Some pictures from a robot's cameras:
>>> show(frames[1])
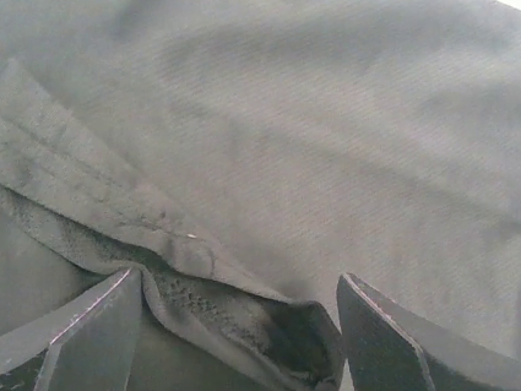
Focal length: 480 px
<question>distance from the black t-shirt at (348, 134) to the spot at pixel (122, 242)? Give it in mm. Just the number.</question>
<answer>95</answer>
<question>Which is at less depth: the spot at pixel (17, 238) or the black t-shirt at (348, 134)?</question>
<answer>spot at pixel (17, 238)</answer>
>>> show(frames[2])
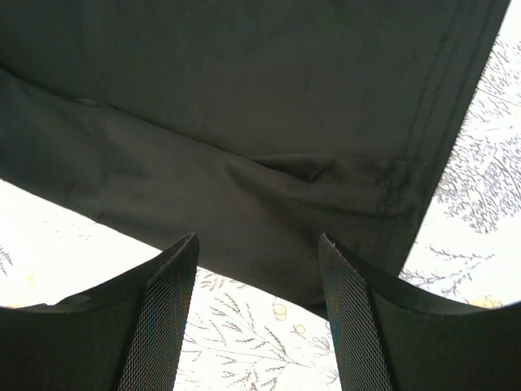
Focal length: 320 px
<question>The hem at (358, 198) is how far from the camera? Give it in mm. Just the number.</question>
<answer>199</answer>
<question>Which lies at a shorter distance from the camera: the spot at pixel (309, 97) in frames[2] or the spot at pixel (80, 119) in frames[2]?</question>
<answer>spot at pixel (309, 97) in frames[2]</answer>
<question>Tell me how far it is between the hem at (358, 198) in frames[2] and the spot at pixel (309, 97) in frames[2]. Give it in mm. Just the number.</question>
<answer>70</answer>
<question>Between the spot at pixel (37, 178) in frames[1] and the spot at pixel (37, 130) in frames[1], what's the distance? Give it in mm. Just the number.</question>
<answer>16</answer>
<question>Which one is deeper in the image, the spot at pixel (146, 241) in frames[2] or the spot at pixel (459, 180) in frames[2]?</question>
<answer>spot at pixel (146, 241) in frames[2]</answer>
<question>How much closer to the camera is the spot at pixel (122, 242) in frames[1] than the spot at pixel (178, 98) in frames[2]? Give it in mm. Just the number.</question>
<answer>82</answer>
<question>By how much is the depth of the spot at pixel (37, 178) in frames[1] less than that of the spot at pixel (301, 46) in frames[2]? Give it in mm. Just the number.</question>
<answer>50</answer>
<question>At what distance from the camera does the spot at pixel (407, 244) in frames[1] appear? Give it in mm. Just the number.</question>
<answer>188</answer>
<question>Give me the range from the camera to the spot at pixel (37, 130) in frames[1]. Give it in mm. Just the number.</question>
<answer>150</answer>
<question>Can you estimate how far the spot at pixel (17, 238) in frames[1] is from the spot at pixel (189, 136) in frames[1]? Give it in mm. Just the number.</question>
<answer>65</answer>
